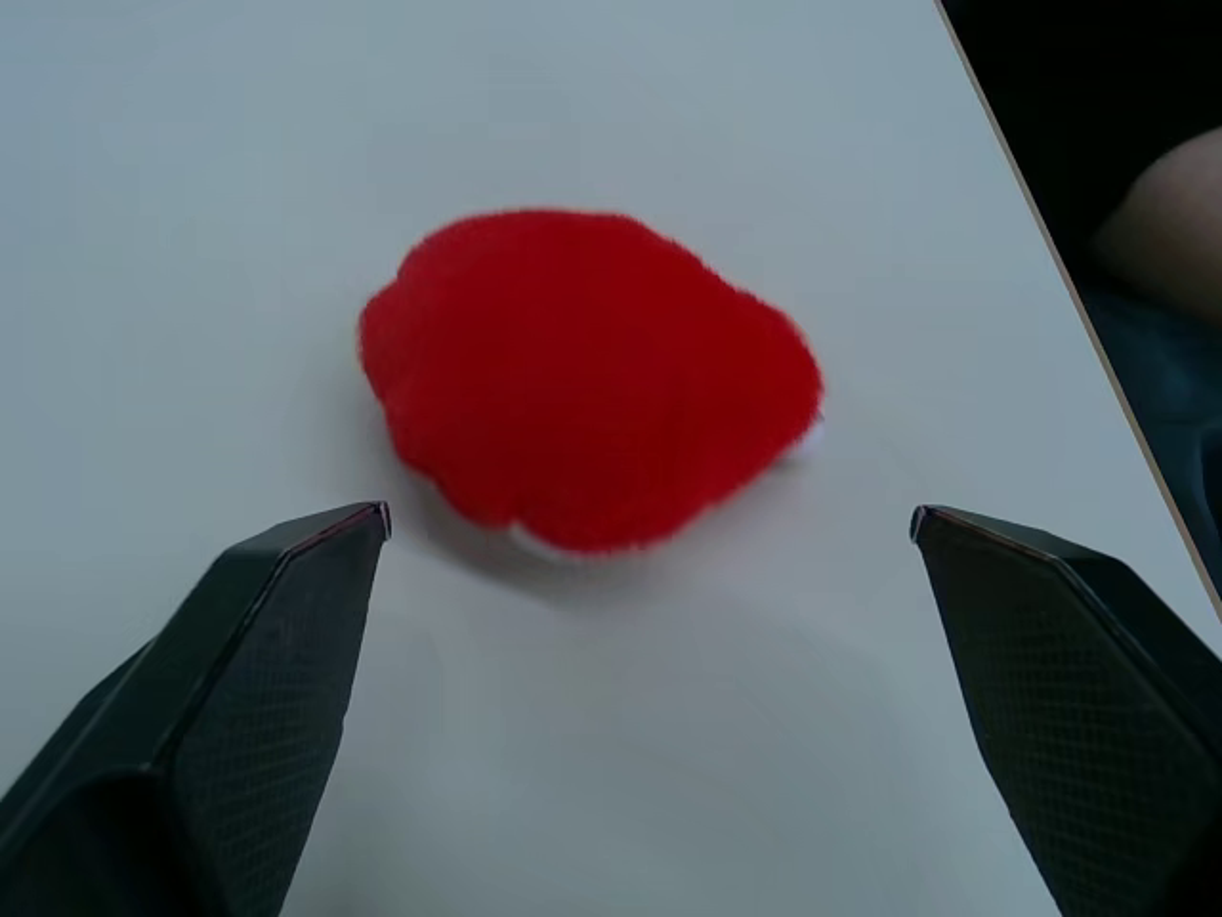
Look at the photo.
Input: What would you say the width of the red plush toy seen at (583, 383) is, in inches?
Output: 3.0 in
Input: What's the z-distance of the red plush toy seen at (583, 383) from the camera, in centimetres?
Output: 12.4 cm
